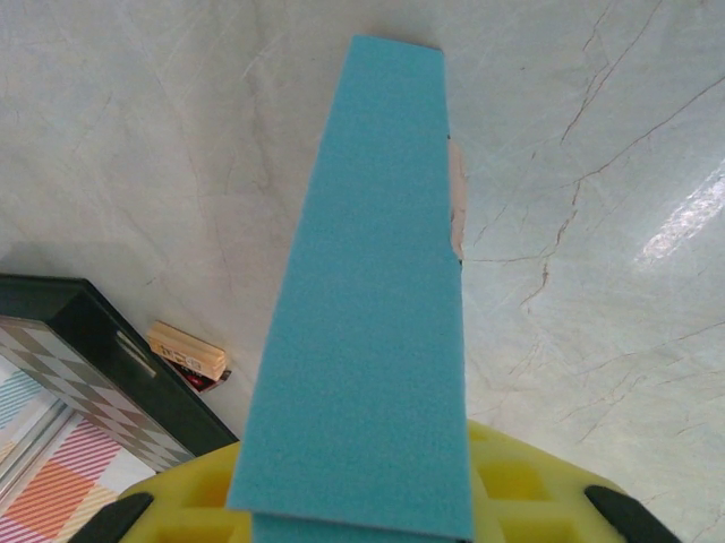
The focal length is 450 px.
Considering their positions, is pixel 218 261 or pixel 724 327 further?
pixel 218 261

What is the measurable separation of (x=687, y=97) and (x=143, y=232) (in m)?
0.263

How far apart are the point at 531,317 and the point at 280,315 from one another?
0.159 metres

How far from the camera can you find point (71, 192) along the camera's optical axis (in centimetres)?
26.2

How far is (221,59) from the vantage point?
0.162 meters

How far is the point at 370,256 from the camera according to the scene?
7.7 centimetres

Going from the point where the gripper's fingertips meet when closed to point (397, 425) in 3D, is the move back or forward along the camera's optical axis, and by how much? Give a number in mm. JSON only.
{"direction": "back", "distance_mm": 34}

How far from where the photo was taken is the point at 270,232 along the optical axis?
0.222 m

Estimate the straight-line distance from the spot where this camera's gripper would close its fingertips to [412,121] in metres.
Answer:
0.072

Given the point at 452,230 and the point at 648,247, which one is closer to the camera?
the point at 452,230

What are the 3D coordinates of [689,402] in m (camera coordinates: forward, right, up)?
(0.201, 0.151, -0.059)

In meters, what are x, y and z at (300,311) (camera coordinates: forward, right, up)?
(0.069, -0.009, -0.006)

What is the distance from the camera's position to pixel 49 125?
8.83 inches

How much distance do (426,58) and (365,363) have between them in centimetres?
9.5

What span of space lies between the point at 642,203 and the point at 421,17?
0.300ft

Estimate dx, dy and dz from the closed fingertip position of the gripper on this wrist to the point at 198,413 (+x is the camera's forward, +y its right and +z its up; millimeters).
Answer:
(356, -162, -107)

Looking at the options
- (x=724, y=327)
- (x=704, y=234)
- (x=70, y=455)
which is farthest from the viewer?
(x=70, y=455)

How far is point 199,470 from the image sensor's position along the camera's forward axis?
69 mm

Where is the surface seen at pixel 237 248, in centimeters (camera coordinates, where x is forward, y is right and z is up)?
(24.2, -6.5, 1.3)

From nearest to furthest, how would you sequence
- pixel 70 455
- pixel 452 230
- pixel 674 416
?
pixel 452 230, pixel 674 416, pixel 70 455

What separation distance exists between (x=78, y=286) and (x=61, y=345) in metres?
0.050

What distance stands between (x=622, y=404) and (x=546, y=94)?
0.166 m

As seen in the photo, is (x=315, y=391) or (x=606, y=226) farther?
(x=606, y=226)

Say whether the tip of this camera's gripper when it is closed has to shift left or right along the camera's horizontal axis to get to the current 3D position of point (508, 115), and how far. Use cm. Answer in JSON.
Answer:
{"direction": "right", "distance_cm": 4.6}

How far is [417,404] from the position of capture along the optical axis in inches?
2.41

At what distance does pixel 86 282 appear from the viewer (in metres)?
0.344

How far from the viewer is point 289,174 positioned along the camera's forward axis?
7.49 inches
